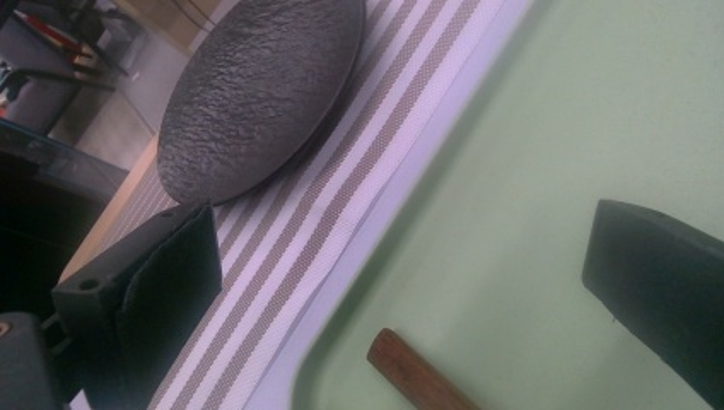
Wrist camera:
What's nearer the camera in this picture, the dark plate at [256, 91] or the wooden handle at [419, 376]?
wooden handle

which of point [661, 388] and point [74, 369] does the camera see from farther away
point [661, 388]

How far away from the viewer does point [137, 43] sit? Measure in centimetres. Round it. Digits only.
292

